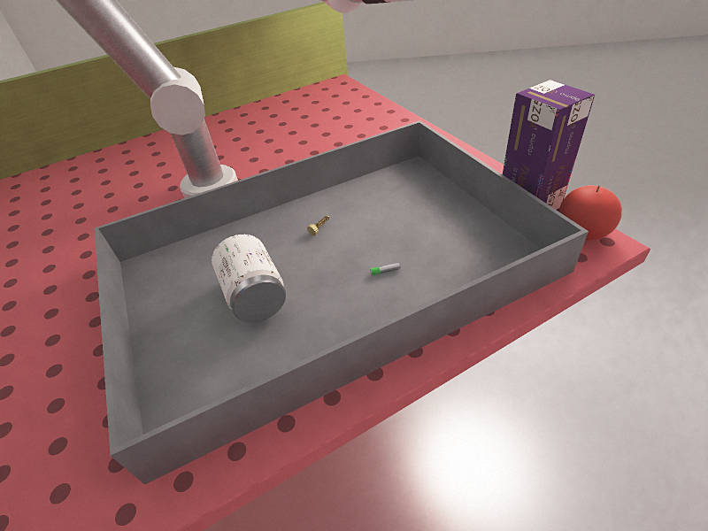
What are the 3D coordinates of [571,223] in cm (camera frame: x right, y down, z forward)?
(29.1, -5.6, 57.2)

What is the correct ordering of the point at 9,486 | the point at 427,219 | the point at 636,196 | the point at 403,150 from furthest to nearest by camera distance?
1. the point at 636,196
2. the point at 403,150
3. the point at 427,219
4. the point at 9,486

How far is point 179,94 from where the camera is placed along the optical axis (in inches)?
26.49

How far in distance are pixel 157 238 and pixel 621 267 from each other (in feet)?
2.379

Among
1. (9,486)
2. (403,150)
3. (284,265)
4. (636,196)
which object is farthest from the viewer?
(636,196)

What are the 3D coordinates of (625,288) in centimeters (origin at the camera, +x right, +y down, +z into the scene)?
(104.1, 8.7, 163.9)

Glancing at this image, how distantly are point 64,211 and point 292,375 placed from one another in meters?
0.683

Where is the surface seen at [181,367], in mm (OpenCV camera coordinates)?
(-222, 132, 550)

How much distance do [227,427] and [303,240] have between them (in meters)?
0.338

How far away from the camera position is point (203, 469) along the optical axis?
0.457 metres

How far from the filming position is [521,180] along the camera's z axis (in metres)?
0.658

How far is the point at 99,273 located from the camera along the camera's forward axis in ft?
1.932

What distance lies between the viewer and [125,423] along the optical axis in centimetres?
44.9

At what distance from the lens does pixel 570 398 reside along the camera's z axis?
1.343m

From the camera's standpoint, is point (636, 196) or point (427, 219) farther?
point (636, 196)

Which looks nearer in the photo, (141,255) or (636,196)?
(141,255)

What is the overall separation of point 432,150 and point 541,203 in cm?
27.3

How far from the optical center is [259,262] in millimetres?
571

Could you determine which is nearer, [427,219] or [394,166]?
[427,219]

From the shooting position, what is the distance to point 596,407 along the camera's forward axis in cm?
131.5

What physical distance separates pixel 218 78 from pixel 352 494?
46.16 inches

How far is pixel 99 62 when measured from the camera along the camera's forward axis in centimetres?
93.8

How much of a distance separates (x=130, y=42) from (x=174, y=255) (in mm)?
322
